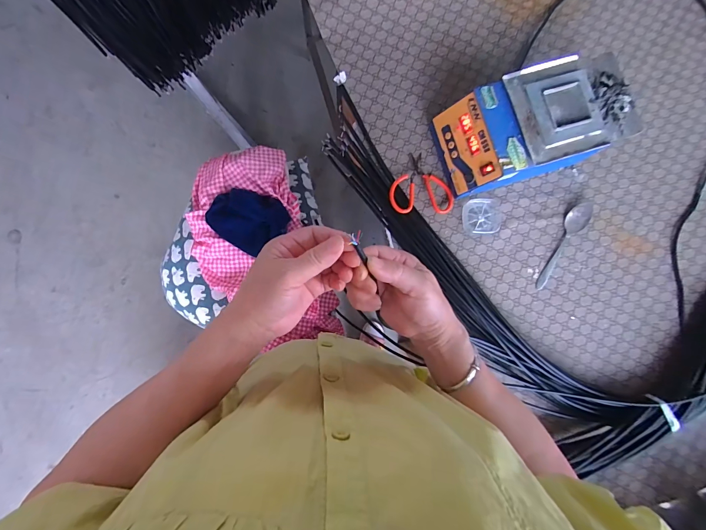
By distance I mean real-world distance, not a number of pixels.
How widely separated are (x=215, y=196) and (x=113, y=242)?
2.593 ft

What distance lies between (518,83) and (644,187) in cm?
26.9

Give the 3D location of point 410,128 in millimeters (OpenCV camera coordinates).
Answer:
(96, -229, 559)

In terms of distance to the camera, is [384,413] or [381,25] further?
[381,25]

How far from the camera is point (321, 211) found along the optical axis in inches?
47.08

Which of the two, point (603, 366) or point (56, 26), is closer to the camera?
point (603, 366)

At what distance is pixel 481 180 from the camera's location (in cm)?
50.1

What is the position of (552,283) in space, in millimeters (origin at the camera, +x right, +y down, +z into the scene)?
(321, 29, 545)

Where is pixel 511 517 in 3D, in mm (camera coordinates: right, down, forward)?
(89, 143, 192)

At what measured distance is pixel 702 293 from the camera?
1.634 ft

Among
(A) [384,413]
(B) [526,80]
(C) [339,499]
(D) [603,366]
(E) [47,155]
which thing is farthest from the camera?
(E) [47,155]

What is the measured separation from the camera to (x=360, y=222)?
115.2cm

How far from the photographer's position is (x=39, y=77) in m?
1.16

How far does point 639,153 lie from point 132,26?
3.266 feet

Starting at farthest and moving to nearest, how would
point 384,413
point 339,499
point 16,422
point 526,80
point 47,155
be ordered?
point 47,155
point 16,422
point 526,80
point 384,413
point 339,499

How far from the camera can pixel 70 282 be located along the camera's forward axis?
1.10m

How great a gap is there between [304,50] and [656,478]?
1.40 metres

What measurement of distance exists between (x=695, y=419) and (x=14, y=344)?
1.67 m

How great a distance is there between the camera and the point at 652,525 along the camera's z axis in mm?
247

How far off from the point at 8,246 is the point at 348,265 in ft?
4.63

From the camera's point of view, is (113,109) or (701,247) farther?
(113,109)

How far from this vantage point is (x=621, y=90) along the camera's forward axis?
450mm

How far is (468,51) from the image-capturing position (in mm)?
558
